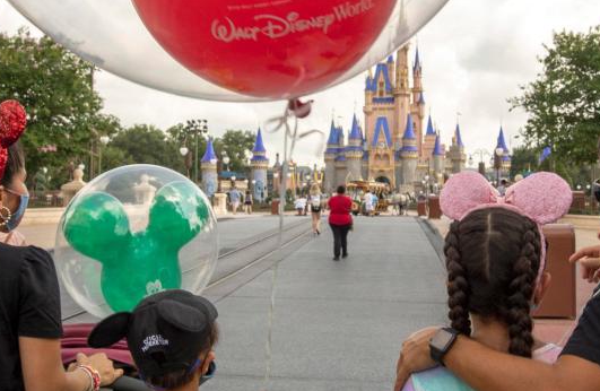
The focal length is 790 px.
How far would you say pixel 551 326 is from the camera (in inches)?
351

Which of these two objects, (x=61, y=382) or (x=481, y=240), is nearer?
(x=481, y=240)

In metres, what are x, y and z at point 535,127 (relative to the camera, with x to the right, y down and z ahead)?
(10.44, -3.04, 34.45)

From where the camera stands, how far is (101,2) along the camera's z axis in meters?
1.72

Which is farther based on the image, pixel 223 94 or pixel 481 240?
pixel 223 94

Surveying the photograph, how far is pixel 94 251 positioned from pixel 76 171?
35.8 m

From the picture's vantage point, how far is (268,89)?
6.04 feet

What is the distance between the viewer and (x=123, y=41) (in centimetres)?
179

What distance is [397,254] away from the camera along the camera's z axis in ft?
58.7

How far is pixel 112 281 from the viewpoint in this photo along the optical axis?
2.94m

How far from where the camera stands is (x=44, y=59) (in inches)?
1384

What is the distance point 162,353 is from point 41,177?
179 feet

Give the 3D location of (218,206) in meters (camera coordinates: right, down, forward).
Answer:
(-5.37, 0.70, 53.93)

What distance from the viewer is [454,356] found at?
1.55 metres

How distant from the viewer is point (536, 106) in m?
34.5

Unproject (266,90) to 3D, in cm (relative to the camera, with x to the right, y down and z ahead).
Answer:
(-8, -24, 185)

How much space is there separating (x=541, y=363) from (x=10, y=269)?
46.6 inches

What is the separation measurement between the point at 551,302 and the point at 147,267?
24.2 feet

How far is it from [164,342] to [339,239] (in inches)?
592

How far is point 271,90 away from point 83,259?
56.9 inches
